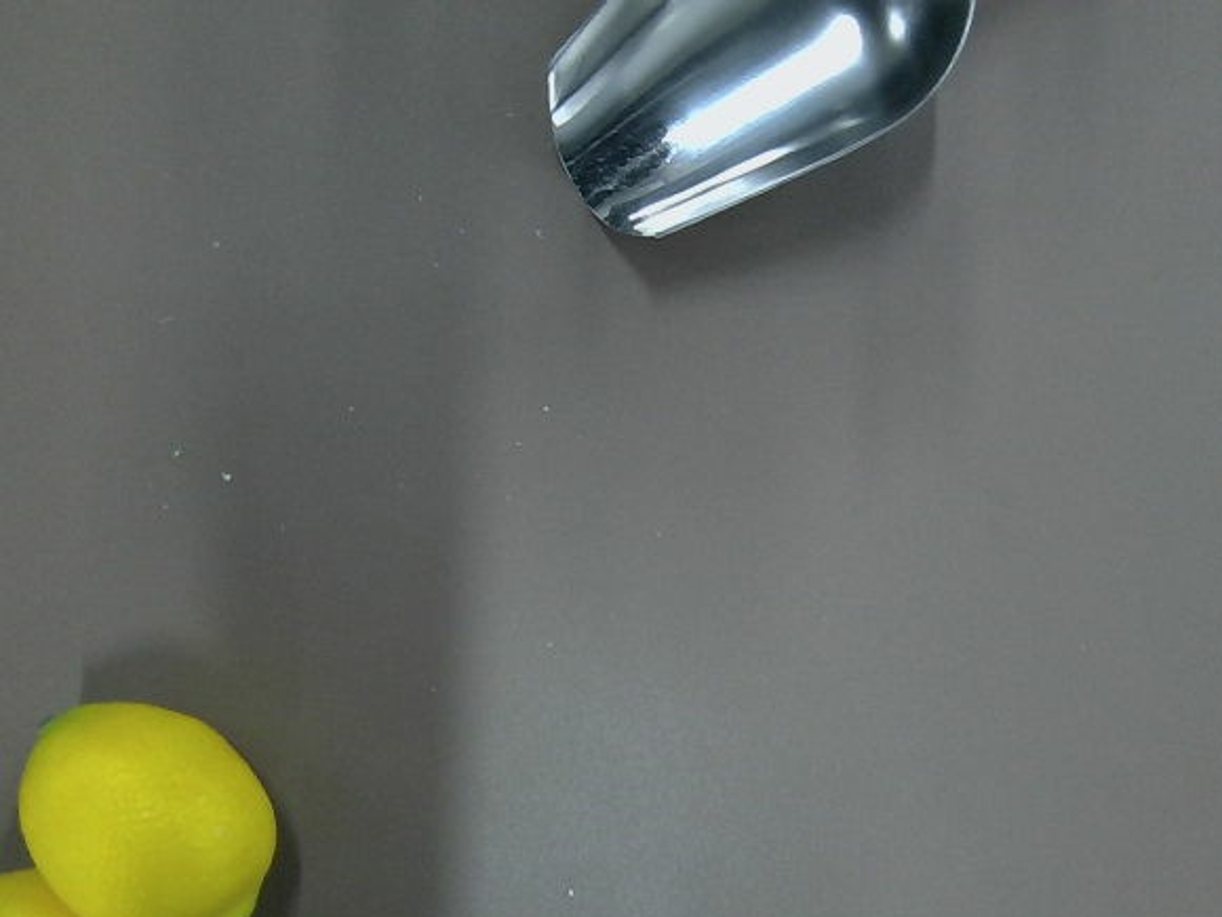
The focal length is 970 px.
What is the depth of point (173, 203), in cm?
35.0
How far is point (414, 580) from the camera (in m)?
0.36
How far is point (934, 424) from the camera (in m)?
0.36
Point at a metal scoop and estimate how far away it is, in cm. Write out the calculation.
Pixel: (738, 108)
Opposite edges: (550, 119), (907, 119)
Apparent size = 907 - 550 = 357 px
True size ≈ 12.1 cm
Distance from the camera = focal length * true size / apparent size = 970 * 12.1 / 357 = 32.9 cm
